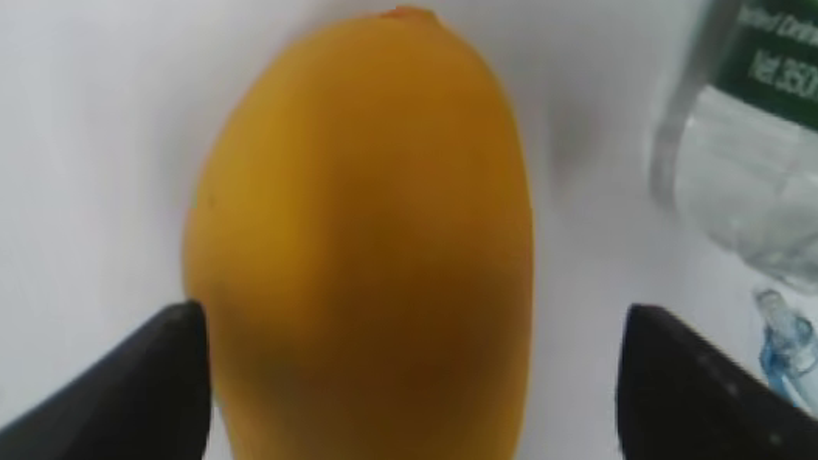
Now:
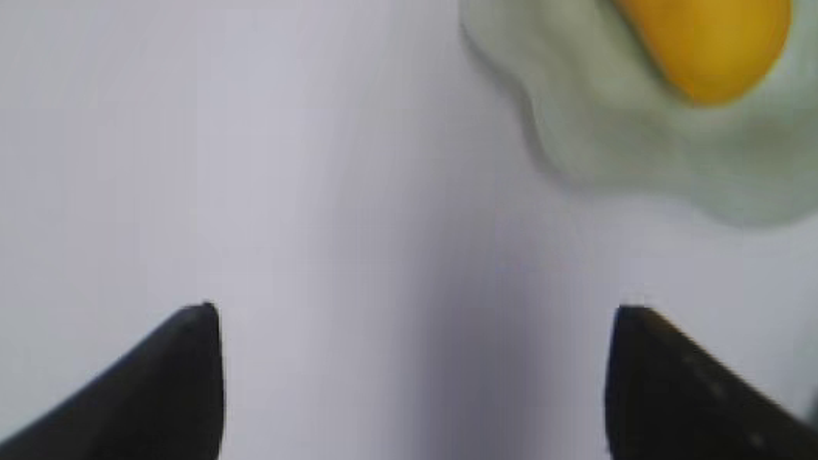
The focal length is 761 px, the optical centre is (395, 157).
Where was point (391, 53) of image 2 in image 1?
out of view
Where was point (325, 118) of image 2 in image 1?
out of view
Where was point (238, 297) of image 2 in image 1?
out of view
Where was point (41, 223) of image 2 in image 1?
out of view
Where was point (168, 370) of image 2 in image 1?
on the gripper
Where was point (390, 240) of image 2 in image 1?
out of view
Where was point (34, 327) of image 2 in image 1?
out of view
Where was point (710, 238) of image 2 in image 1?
out of view
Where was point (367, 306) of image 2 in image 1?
out of view
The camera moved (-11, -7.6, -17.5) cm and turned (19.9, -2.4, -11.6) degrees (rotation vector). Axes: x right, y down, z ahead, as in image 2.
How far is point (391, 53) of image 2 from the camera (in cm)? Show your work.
In image 1: out of view, so can't triangulate
Estimated depth ~ 33.2 cm
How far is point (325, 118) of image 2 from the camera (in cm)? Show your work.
In image 1: out of view, so can't triangulate
Estimated depth ~ 33.1 cm
